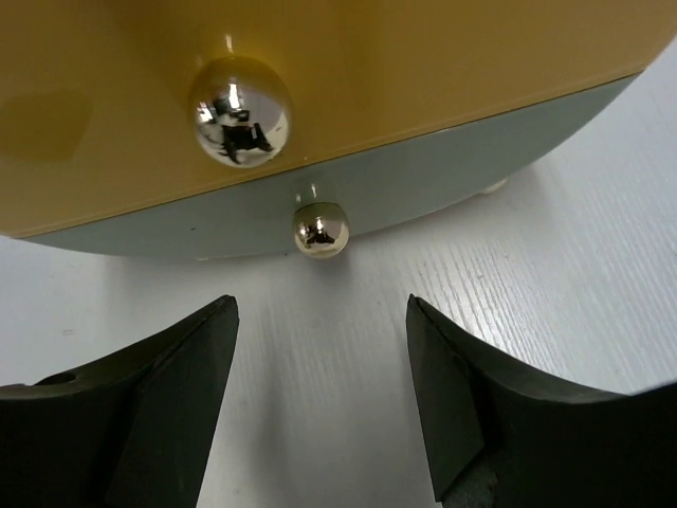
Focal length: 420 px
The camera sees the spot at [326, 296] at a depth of 8.6 inches.
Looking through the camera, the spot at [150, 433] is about 3.2 inches away.
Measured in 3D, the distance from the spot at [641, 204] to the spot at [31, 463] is 9.4 inches.
